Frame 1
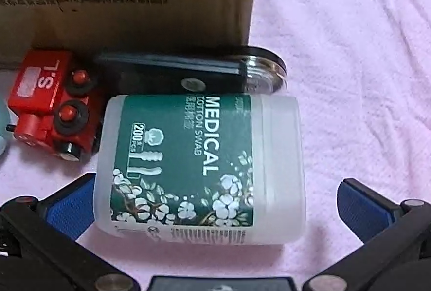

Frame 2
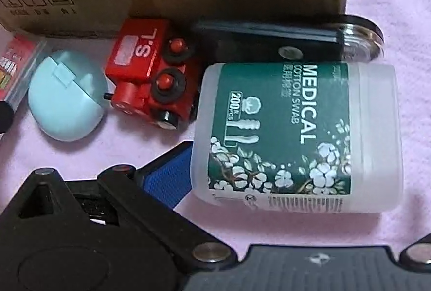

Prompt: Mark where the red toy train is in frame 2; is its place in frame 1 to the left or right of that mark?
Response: left

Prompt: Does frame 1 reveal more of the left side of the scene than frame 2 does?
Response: no

